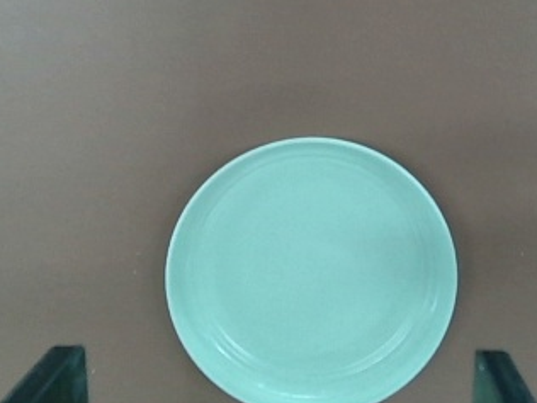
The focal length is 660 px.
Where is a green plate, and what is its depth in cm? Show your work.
Pixel: (313, 274)
Edge pixels: (167, 278), (456, 278)
Size in pixels = 456 - 167 = 289 px
True size ~ 20.0 cm
Distance from the camera = focal length * true size / size in pixels = 660 * 20.0 / 289 = 45.7 cm
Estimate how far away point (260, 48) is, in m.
0.455
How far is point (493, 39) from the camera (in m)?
0.455
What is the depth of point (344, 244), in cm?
46.7
